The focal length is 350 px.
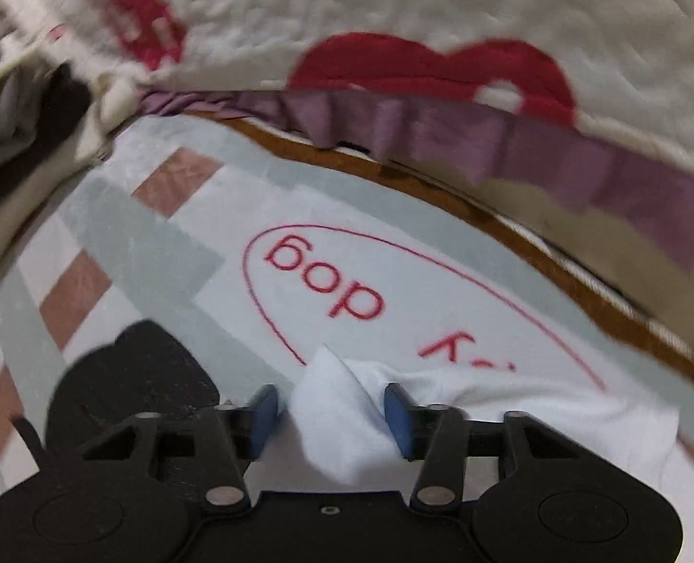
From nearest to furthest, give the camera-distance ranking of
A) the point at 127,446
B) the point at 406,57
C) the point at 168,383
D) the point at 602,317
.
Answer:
the point at 127,446 < the point at 406,57 < the point at 602,317 < the point at 168,383

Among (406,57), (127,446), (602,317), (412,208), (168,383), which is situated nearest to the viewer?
(127,446)

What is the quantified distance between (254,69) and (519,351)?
0.249 m

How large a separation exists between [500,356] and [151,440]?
172 mm

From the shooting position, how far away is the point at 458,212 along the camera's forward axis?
0.233m

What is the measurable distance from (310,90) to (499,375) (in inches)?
7.92

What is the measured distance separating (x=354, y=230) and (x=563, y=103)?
0.161m

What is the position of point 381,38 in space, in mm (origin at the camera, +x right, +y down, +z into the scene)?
(19, -124, 151)

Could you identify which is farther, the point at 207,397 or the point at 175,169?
the point at 175,169

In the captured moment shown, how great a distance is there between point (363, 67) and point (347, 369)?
0.518 ft

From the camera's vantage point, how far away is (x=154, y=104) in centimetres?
33.7

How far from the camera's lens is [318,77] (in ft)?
0.639

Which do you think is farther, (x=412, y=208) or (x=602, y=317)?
(x=412, y=208)

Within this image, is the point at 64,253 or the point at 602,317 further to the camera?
the point at 64,253

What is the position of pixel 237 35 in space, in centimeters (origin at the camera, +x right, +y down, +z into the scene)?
(-7.2, -17.1, 19.5)

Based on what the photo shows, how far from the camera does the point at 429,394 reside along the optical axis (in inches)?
5.84

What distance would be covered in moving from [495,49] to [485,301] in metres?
0.138

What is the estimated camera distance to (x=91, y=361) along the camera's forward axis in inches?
9.13

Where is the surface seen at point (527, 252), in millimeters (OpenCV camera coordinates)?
(116, -20, 210)

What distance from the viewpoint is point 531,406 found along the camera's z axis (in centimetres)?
15.2

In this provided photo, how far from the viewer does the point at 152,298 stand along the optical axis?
0.255 metres

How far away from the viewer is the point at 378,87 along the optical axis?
0.584ft

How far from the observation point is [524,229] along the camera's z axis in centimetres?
20.1
